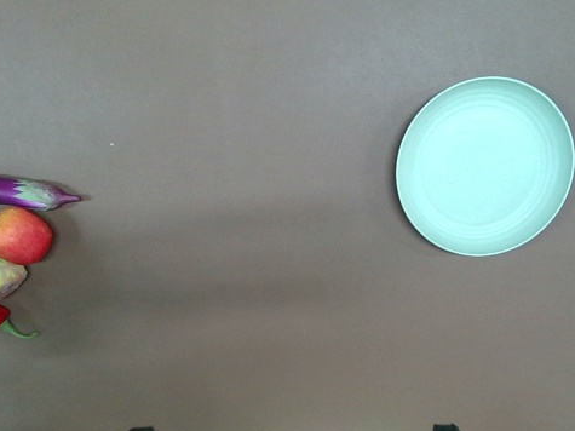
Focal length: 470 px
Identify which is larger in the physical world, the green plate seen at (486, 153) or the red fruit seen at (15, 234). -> green plate
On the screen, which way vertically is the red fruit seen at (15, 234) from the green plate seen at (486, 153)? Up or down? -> down
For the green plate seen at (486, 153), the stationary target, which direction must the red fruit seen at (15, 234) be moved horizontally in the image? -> right
